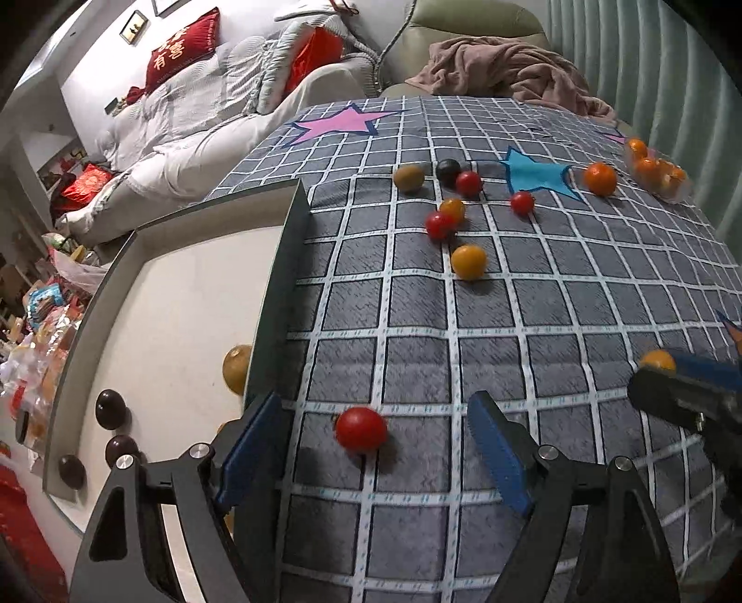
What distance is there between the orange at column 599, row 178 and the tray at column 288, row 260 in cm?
30.9 cm

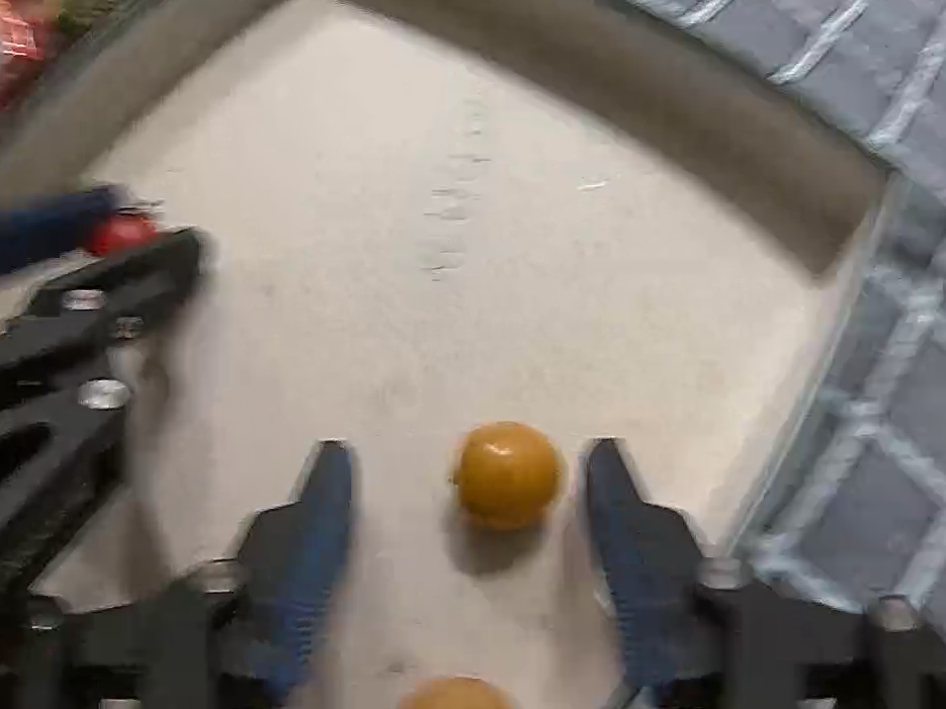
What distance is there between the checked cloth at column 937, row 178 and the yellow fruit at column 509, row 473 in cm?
17.3 cm

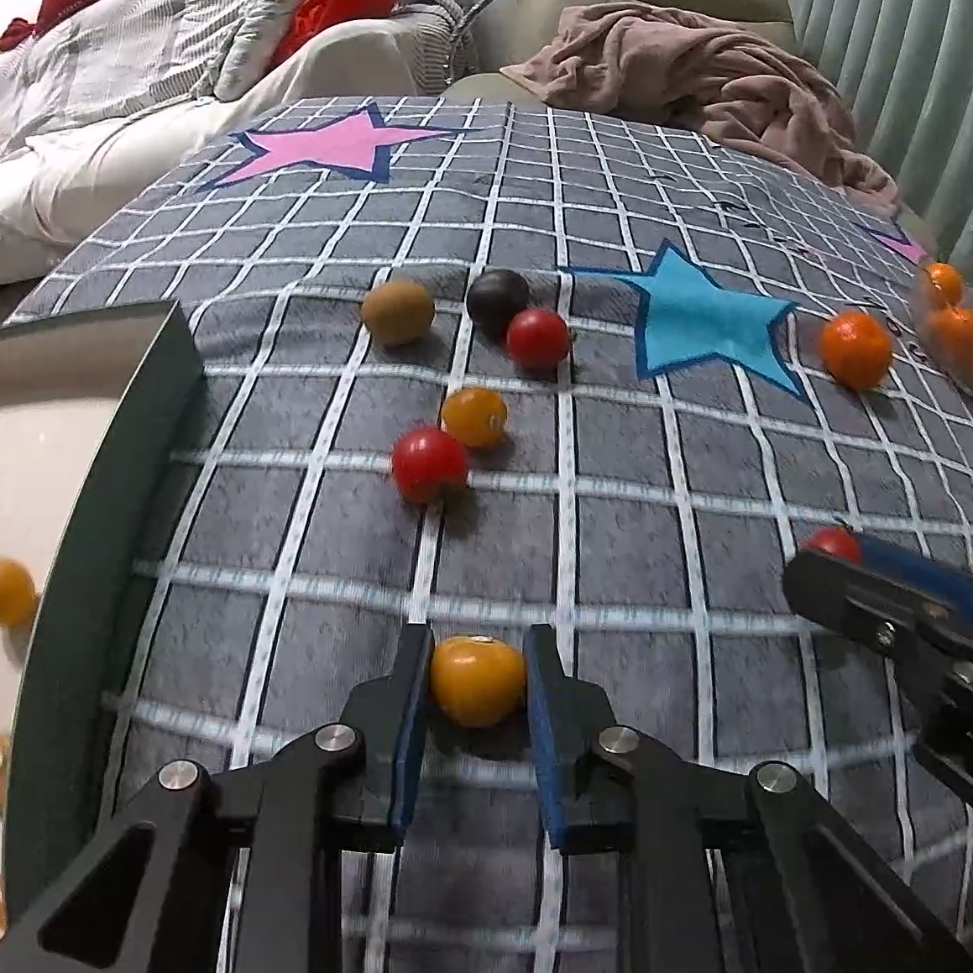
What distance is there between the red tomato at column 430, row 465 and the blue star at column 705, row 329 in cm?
15.1 cm

